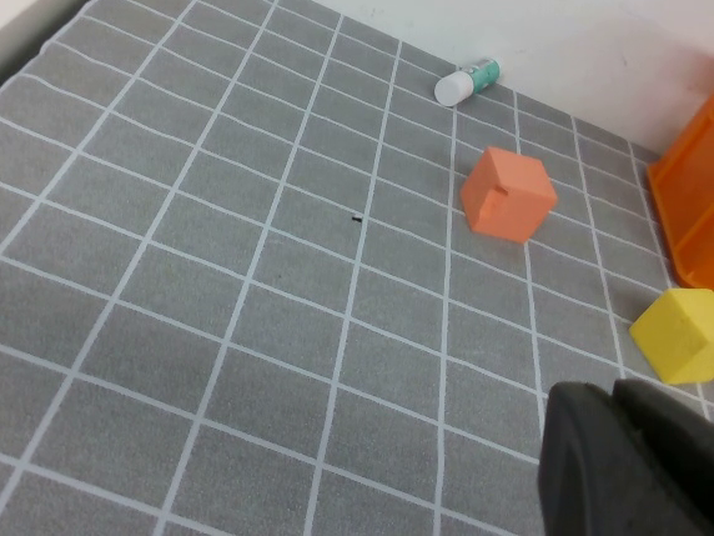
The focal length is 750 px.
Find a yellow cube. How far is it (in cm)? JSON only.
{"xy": [673, 332], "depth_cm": 38.8}
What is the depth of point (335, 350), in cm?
32.8
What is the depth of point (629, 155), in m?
0.573
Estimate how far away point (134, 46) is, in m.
0.445
